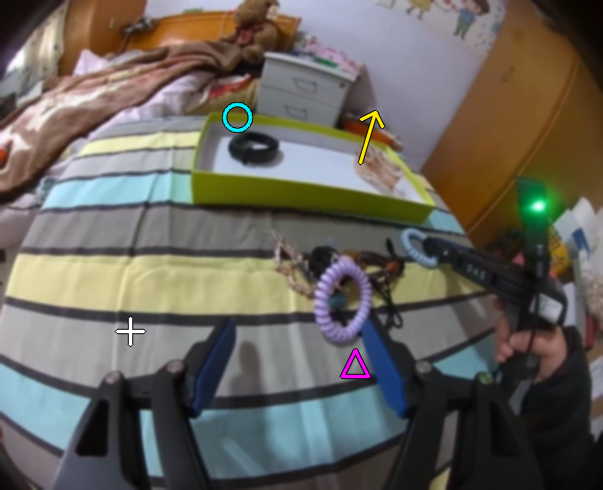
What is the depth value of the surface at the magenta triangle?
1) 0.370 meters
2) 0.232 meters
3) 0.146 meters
3) 0.146 meters
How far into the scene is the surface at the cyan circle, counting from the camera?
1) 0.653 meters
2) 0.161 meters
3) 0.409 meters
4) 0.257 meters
4) 0.257 meters
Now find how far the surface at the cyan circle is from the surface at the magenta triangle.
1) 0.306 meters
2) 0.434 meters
1) 0.306 meters
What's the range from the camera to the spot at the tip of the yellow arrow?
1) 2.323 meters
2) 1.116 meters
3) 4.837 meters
2) 1.116 meters
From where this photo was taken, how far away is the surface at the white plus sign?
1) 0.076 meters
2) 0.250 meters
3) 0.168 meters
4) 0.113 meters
4) 0.113 meters
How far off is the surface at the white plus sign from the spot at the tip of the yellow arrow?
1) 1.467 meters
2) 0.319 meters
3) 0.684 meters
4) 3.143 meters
1) 1.467 meters
